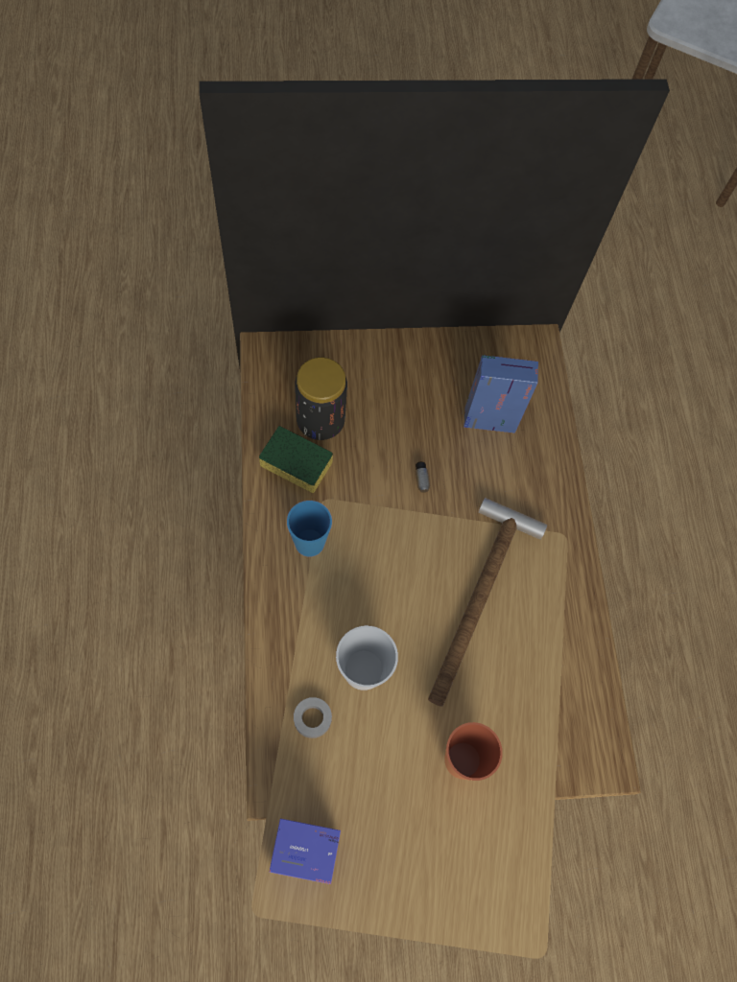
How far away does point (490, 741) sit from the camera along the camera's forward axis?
125.7 cm

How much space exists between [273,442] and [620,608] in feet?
3.75

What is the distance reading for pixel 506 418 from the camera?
4.912ft

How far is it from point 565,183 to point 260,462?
0.64 m

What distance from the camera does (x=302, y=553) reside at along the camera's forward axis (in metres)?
1.42

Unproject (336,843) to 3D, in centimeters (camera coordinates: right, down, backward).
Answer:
(-4.1, 45.3, -115.0)

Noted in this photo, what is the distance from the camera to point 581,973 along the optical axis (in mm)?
1895

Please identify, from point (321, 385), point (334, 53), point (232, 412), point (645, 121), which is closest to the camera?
point (645, 121)

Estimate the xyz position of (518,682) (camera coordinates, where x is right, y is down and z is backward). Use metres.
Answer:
(0.230, 0.293, -1.371)

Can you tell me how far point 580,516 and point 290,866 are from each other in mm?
718

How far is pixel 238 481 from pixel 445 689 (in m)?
1.11

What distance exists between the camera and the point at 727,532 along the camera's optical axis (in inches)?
91.17

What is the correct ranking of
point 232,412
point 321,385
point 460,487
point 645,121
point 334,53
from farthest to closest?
point 334,53, point 232,412, point 460,487, point 321,385, point 645,121

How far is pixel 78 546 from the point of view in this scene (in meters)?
2.20

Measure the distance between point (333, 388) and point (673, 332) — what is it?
1.51m

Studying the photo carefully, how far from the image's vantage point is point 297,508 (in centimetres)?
136.9

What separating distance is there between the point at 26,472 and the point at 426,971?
150.2 cm

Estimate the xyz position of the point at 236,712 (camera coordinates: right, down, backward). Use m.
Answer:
(-0.305, 0.511, -2.068)

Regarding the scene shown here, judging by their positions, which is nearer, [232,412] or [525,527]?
[525,527]

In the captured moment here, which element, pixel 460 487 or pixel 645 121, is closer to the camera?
pixel 645 121

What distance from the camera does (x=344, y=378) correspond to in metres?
1.40

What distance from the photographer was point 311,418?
1443 millimetres

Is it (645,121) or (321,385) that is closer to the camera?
(645,121)
